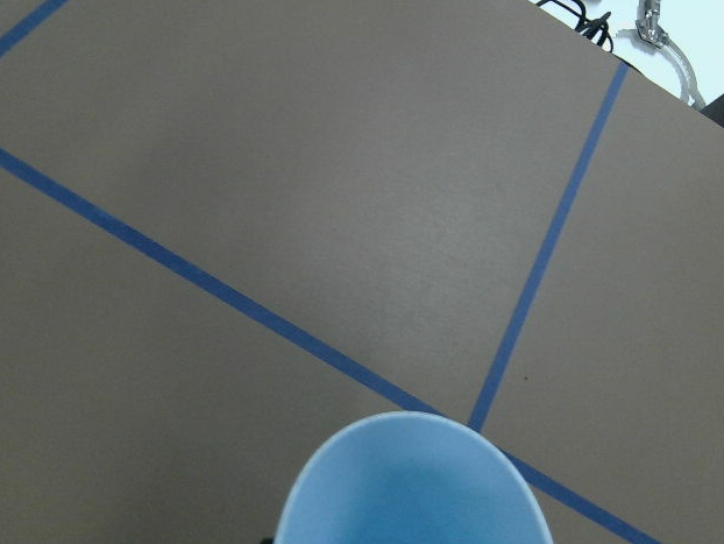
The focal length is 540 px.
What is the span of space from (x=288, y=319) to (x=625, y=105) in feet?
1.231

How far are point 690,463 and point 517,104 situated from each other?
302 mm

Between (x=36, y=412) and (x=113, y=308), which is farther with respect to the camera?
(x=113, y=308)

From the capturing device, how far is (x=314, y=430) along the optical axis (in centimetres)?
31.5

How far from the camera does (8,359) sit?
0.940 ft

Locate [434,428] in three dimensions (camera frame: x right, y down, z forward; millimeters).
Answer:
(22, 48, 167)

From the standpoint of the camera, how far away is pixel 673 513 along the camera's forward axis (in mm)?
356

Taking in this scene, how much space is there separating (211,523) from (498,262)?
25.2 centimetres

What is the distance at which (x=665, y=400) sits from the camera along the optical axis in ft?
1.269

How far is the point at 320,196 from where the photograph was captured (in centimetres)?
37.3

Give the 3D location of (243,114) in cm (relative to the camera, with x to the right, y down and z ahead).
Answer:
(-8.4, -11.2, 38.1)

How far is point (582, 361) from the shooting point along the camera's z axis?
0.380 meters

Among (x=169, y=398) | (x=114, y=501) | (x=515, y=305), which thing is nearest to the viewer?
(x=114, y=501)

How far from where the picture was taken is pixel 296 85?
0.402 metres

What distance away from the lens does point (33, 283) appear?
0.996 feet

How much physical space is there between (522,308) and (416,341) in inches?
3.42

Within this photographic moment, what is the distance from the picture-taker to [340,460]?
16.5 cm

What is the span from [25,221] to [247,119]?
6.14 inches

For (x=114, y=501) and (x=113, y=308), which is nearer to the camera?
(x=114, y=501)

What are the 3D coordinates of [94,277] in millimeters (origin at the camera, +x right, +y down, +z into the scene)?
(-157, 3, 313)

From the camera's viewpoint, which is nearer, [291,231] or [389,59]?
[291,231]

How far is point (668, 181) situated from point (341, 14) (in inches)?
12.43

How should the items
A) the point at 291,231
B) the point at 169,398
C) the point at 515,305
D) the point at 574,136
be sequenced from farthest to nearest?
the point at 574,136, the point at 515,305, the point at 291,231, the point at 169,398
